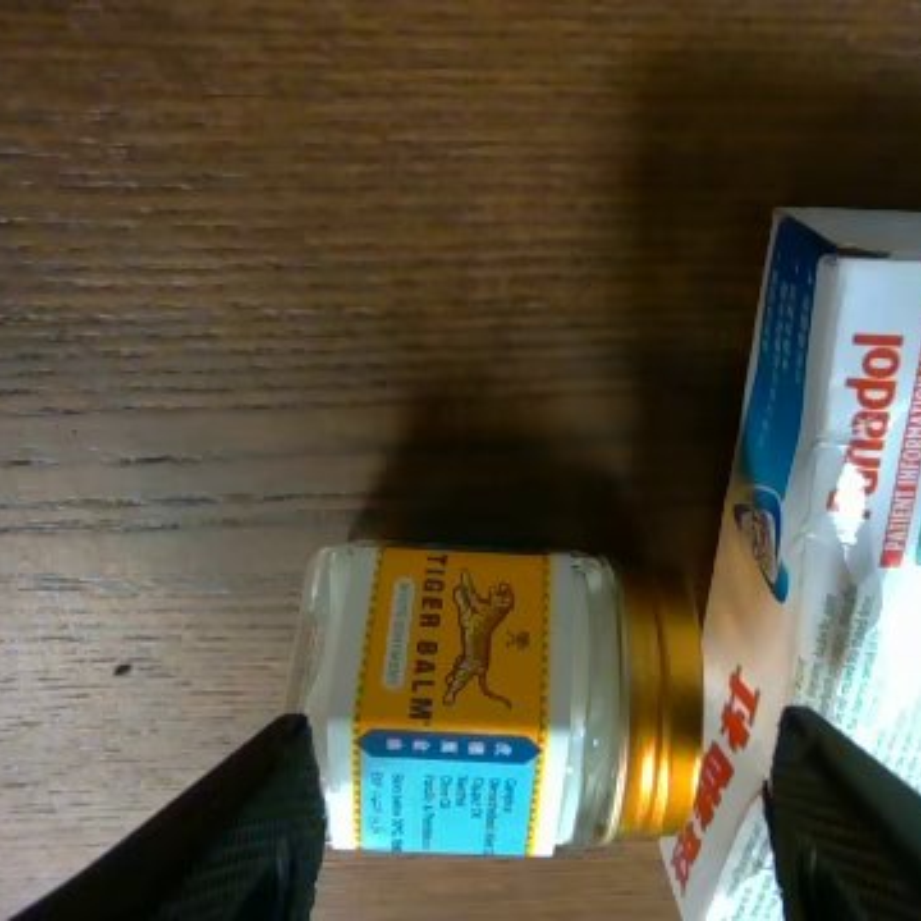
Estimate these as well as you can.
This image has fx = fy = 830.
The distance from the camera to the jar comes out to 4.0 inches.
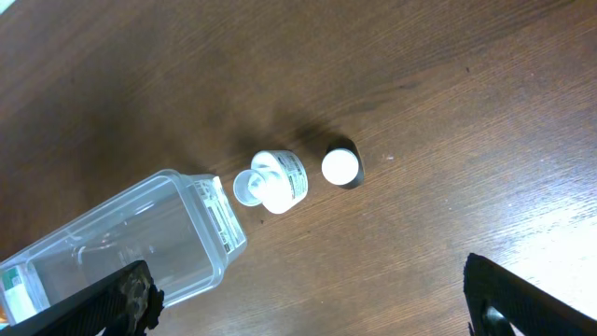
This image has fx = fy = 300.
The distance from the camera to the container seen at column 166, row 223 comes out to 16.9 inches.
